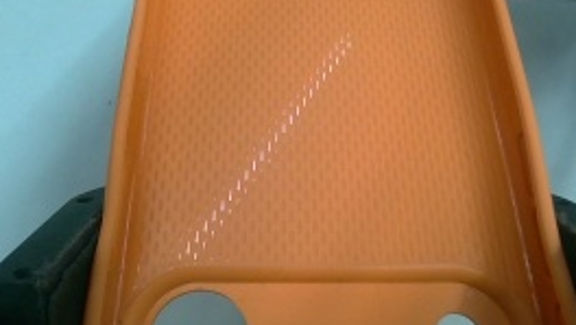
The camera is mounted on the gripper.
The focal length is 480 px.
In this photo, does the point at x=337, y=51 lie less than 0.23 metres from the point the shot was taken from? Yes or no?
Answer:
yes
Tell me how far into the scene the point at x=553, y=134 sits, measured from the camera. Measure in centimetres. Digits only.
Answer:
19.9
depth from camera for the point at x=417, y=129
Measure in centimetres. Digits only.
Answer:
9.8
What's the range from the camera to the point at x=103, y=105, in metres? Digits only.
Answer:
0.180
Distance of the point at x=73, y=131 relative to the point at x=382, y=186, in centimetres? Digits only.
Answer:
12.9
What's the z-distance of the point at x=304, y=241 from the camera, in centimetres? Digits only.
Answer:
8.6
